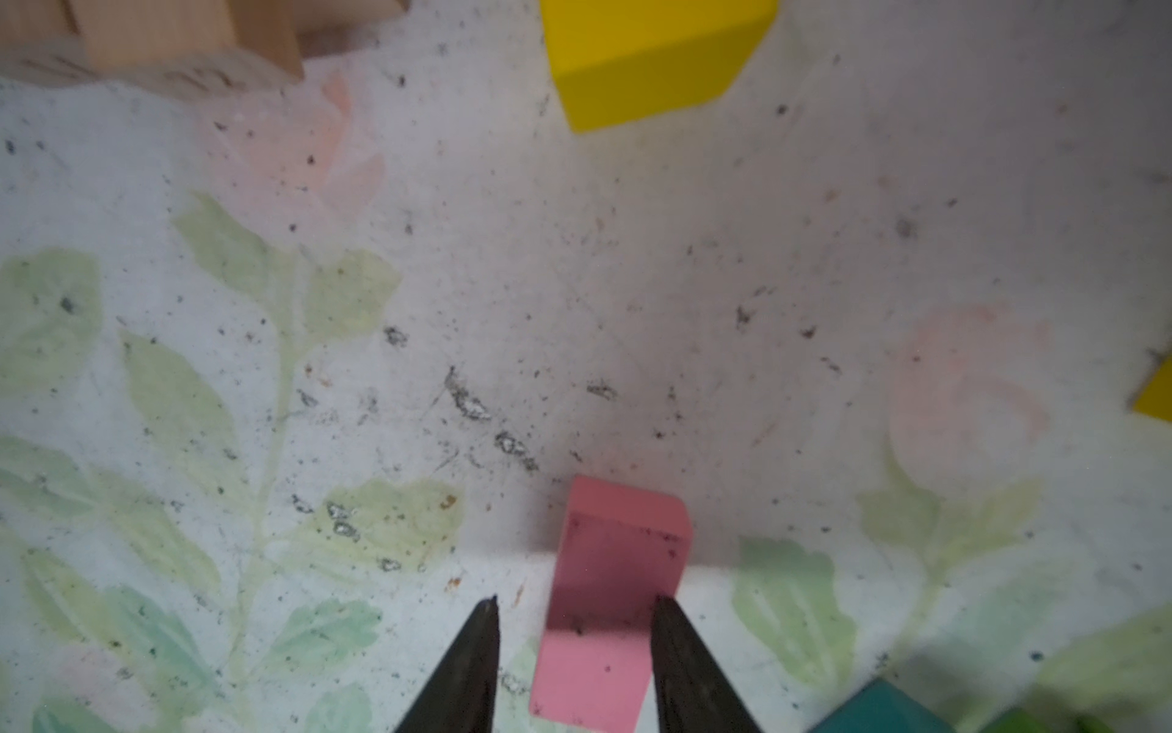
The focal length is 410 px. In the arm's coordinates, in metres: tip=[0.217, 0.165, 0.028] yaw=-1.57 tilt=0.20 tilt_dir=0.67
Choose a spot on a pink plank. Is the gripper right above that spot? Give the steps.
Pink plank: at (612, 572)
Going straight down, the gripper lands at: (571, 611)
Error right in the image: about 0.009 m
Error up in the image: about 0.011 m
Image right, in the arm's axes = (cos(yaw), sin(yaw)) = (cos(-1.57), sin(-1.57)) = (0.001, -1.000)
Image up, in the arm's axes = (-sin(yaw), cos(yaw)) = (1.000, 0.001)
Move = error right * image right + error up * image up = 0.009 * (0.001, -1.000) + 0.011 * (1.000, 0.001) = (0.011, -0.009) m
Target = tip + move = (0.217, 0.165) + (0.011, -0.009) = (0.228, 0.156) m
Length of the move = sqrt(0.011^2 + (-0.009)^2) = 0.014 m
Lined up (within 0.02 m)? 0.014 < 0.02, so yes
